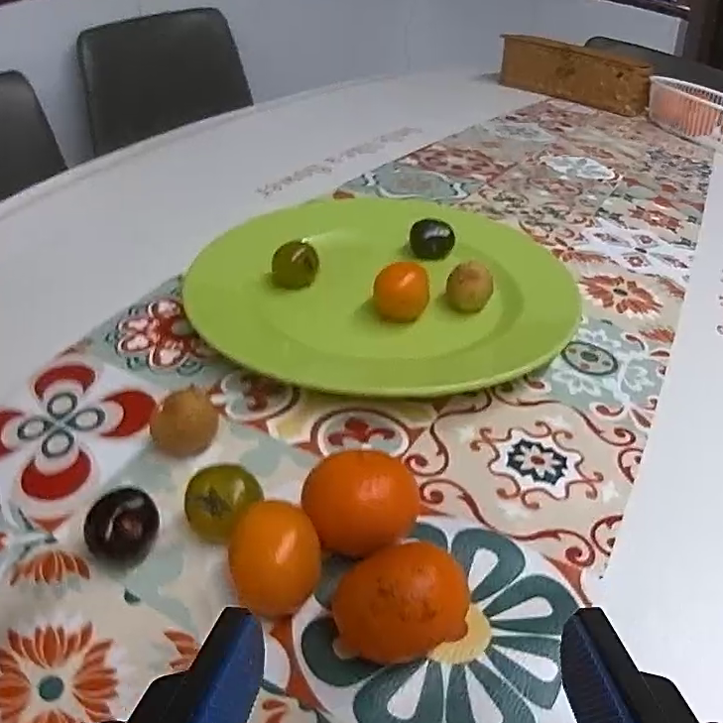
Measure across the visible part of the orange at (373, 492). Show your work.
Real span ≈ 3.6 cm
Edges: (314, 524), (410, 473)
Span in the image = √((410 − 314)² + (524 − 473)²) = 109 px
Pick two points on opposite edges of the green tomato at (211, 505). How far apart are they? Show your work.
Real span ≈ 2.8 cm
Edges: (192, 529), (242, 468)
Span in the image = √((242 − 192)² + (529 − 468)²) = 79 px
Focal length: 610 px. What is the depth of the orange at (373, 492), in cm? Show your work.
Depth = focal length × real span ÷ span in the image = 610 × 3.6 ÷ 109 = 20.1 cm
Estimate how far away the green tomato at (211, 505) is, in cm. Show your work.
Depth = focal length × real span ÷ span in the image = 610 × 2.8 ÷ 79 = 21.6 cm
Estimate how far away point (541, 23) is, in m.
1.586
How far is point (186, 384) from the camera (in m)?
0.280
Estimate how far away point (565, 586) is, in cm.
21.4
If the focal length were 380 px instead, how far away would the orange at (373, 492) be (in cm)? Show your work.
Depth = focal length × real span ÷ span in the image = 380 × 3.6 ÷ 109 = 12.6 cm
